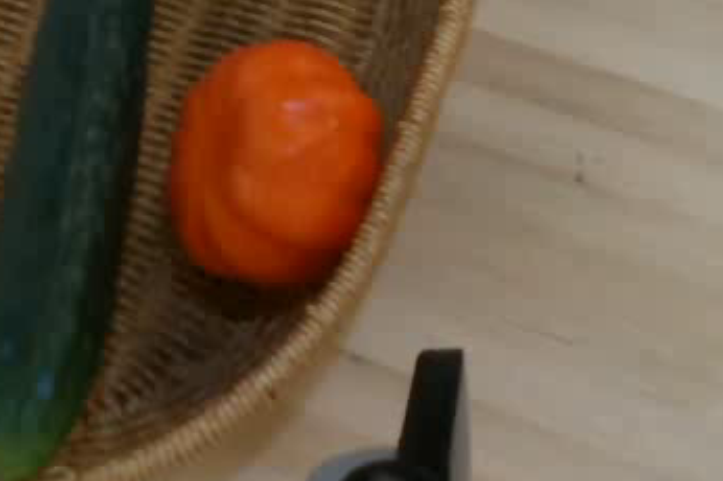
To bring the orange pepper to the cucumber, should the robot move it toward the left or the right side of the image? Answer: left
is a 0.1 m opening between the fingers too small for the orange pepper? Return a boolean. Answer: False
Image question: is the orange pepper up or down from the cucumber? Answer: down
